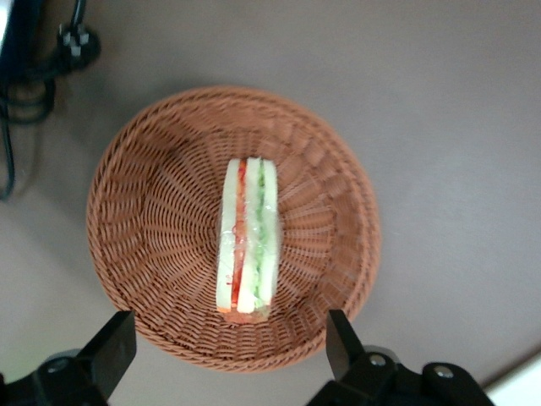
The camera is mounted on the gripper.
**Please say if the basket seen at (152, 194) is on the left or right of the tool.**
Left.

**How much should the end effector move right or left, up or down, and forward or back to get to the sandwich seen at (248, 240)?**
Left 0.9 cm; up 0.3 cm; forward 12.5 cm.

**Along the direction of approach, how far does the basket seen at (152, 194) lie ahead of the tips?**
Around 21.3 cm.

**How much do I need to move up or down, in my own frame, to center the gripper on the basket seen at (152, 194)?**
Up 3.2 cm.

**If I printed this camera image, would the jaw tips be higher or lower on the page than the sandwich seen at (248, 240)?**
Lower.

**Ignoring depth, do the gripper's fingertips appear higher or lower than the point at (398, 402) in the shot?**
Higher.

